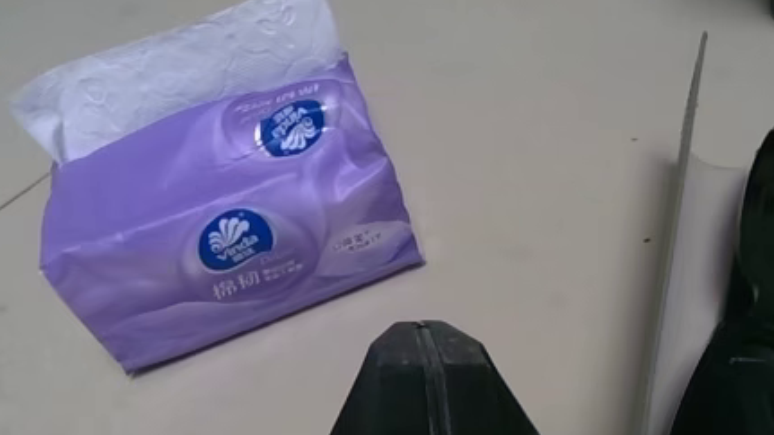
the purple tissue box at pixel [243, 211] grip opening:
7.8 cm
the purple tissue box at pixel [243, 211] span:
11.5 cm
